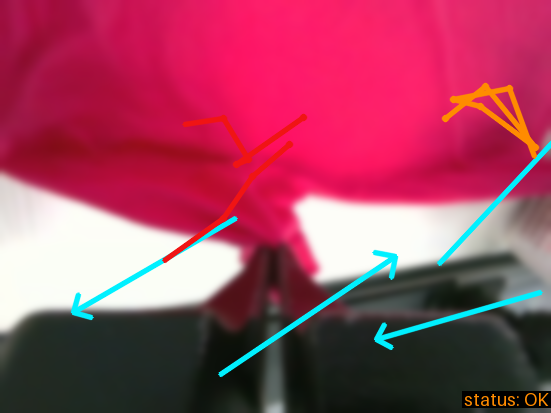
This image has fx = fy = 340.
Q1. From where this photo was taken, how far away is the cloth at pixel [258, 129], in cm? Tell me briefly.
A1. The cloth at pixel [258, 129] sits 25.5 cm from the camera.

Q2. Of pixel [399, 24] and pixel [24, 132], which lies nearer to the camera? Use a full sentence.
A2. When pixel [399, 24] and pixel [24, 132] are compared by distance to the camera, the closer is pixel [24, 132].

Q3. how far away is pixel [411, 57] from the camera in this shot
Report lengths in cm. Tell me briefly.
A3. The range from the camera to pixel [411, 57] is 29.4 cm.

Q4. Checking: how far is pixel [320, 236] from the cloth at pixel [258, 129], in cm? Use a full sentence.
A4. The distance from pixel [320, 236] to the cloth at pixel [258, 129] is 12.8 cm.

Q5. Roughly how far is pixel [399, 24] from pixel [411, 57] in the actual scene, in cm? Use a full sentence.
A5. The vector from pixel [399, 24] to pixel [411, 57] has a length of 3.1 cm.

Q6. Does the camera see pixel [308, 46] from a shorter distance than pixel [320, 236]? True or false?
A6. true

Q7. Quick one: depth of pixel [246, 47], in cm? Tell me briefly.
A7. Pixel [246, 47] lies at roughly 22.8 cm from the camera.

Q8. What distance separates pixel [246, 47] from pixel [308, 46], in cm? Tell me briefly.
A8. The estimated distance from pixel [308, 46] to pixel [246, 47] is 4.9 cm.

